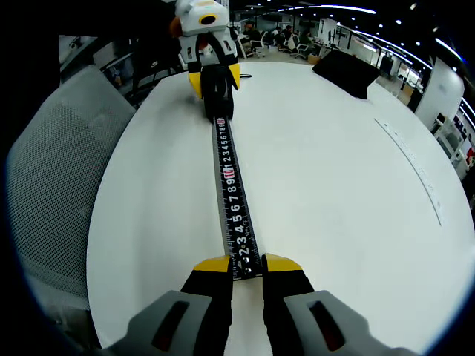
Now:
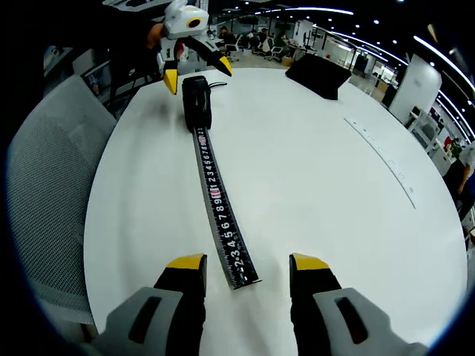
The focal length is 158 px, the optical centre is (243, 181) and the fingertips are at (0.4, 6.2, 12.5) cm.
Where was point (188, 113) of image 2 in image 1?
[207, 102]
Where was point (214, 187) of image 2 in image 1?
[229, 175]
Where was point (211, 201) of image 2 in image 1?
[224, 189]
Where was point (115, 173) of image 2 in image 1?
[128, 164]
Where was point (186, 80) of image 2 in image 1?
[206, 68]
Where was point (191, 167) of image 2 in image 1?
[208, 159]
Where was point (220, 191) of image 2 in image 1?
[236, 178]
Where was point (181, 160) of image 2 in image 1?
[198, 152]
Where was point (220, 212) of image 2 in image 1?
[232, 202]
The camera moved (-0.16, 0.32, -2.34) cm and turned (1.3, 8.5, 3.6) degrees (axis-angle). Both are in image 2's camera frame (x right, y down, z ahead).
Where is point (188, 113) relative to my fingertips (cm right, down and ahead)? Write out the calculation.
In image 1: (207, 102)
Lens distortion: too large to triangulate
Depth by eye ≈ 22.9 cm
Right of the camera ≈ -9.1 cm
Down from the camera ≈ -11.1 cm
Offset = (right, down, depth) - fingertips = (-9.1, -11.1, 22.9) - (0.4, 6.2, 12.5) = (-9.5, -17.3, 10.4) cm
Between the fingers? no
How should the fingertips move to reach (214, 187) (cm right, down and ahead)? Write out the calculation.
In image 1: (229, 175)
Lens distortion: small
With the camera's turn undone = (229, 175) rotated by (-1.3, -8.5, -3.6) degrees = (205, 180)
Parallax in x = 205 - 214 = -9 px, too small to triangulate
Depth by eye ≈ 17.9 cm
Right of the camera = (x - centre x) × depth / focal length = (214 - 243) × 17.9 / 158 = -3.3 cm
Down from the camera = (y - centre y) × depth / focal length = (187 - 181) × 17.9 / 158 = 0.7 cm
Offset = (right, down, depth) - fingertips = (-3.3, 0.7, 17.9) - (0.4, 6.2, 12.5) = (-3.7, -5.5, 5.4) cm
Between the fingers? no
